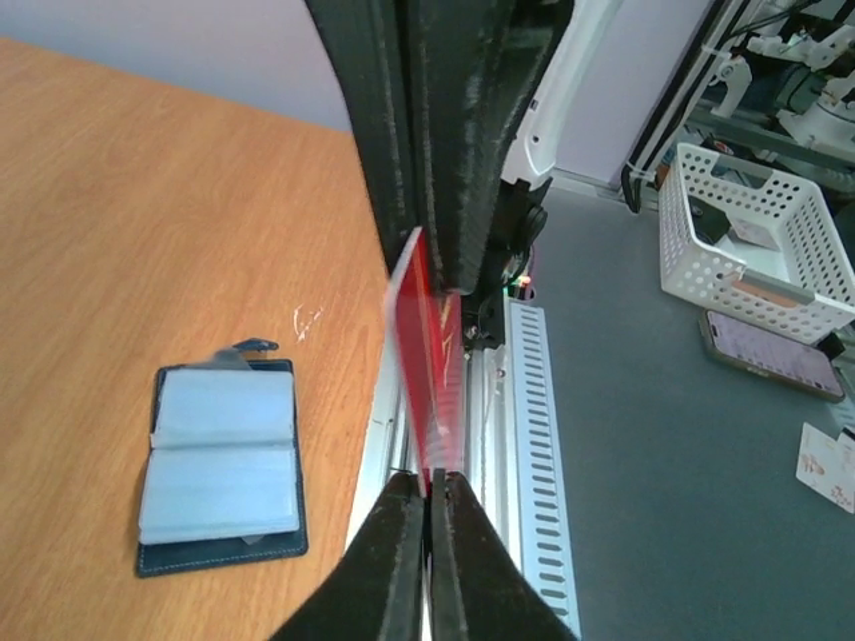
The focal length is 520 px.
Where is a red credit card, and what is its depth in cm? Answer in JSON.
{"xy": [422, 319], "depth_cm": 8.5}
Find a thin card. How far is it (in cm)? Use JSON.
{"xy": [820, 470], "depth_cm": 50.5}
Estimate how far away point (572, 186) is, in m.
0.784
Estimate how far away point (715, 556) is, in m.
0.417
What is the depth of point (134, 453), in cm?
36.2
